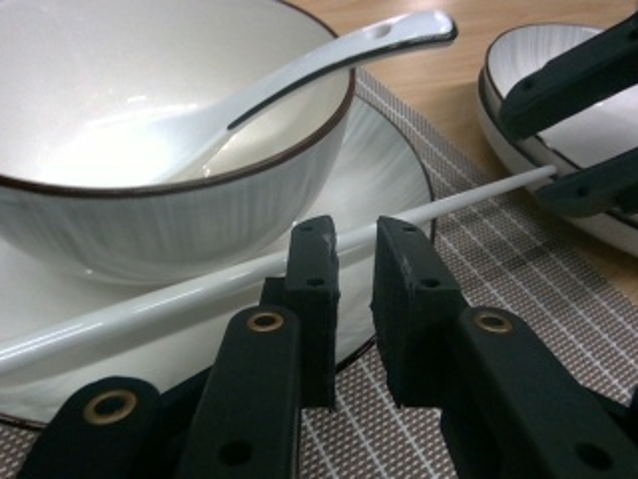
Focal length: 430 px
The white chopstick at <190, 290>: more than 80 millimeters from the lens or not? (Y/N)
Y
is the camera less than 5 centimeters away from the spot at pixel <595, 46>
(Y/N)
N
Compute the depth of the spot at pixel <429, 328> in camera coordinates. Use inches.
~2.9 inches
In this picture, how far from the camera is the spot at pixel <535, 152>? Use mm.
~173 millimeters
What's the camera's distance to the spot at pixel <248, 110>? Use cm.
~12.7 centimeters
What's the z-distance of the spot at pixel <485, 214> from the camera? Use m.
~0.201 meters
